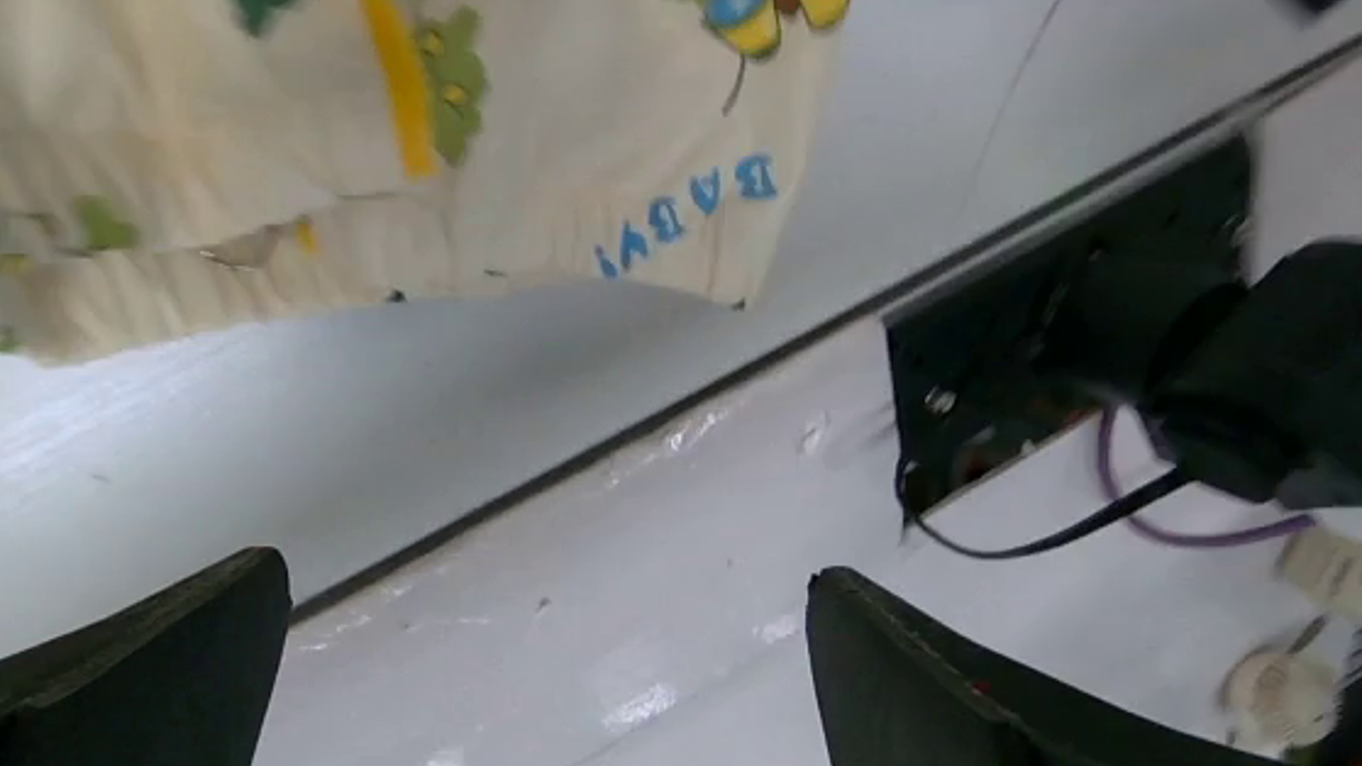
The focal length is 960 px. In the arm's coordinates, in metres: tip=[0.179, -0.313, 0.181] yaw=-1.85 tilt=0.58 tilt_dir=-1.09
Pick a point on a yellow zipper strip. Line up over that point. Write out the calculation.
Yellow zipper strip: at (389, 30)
Going straight down, the gripper lands at: (337, 305)
Offset right in the picture ≈ 0.014 m
Offset up in the picture ≈ 0.071 m
Picture right, in the arm's axes = (cos(yaw), sin(yaw)) = (cos(-1.85), sin(-1.85)) = (-0.276, -0.961)
Picture up, in the arm's axes = (-sin(yaw), cos(yaw)) = (0.961, -0.276)
Move = offset right · picture right + offset up · picture up = 0.014 · (-0.276, -0.961) + 0.071 · (0.961, -0.276) = (0.064, -0.033) m
New position = tip + move = (0.179, -0.313) + (0.064, -0.033) = (0.243, -0.346) m
Length of the move = √(0.064² + (-0.033)²) = 0.072 m
Lined up before the move (within 0.02 m)? 0.072 ≥ 0.02, so no
